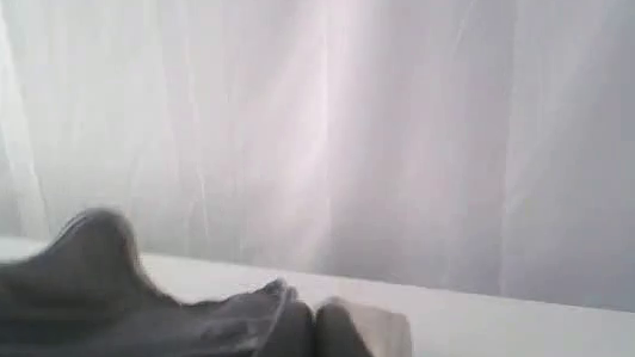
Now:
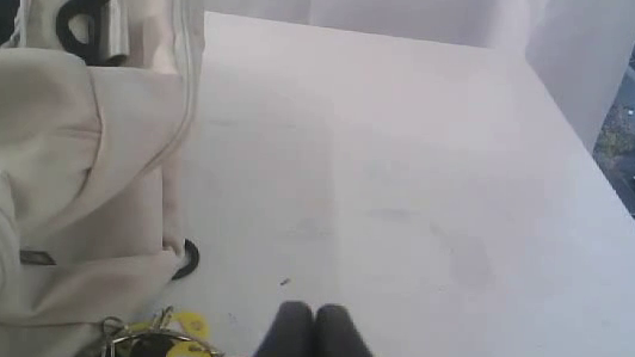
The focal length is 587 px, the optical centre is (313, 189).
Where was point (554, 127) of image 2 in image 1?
out of view
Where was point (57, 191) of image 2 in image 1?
out of view
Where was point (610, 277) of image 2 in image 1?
out of view
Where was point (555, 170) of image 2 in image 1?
out of view
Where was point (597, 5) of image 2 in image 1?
out of view
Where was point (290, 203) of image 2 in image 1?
out of view
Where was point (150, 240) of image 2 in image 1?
out of view
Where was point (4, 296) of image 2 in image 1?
out of view
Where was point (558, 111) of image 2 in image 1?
out of view
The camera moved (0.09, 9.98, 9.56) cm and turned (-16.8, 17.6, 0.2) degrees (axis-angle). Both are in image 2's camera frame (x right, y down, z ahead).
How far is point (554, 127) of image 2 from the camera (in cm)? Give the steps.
Match in image 1: out of view, so can't triangulate
Estimated depth ≈ 55.4 cm
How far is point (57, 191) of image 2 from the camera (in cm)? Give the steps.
Match in image 1: out of view, so can't triangulate
Estimated depth ≈ 21.6 cm
